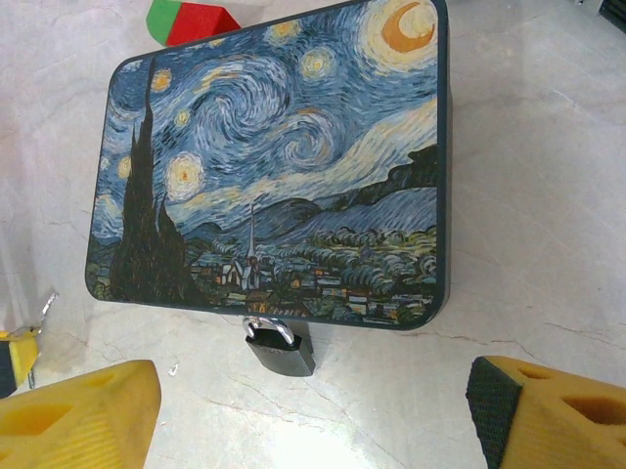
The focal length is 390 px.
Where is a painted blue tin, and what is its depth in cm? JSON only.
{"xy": [284, 166], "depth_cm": 15.5}
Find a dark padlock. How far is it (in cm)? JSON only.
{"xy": [281, 350], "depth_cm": 19.4}
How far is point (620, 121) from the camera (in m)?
0.175
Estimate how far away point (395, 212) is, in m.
0.134
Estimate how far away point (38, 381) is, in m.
0.307
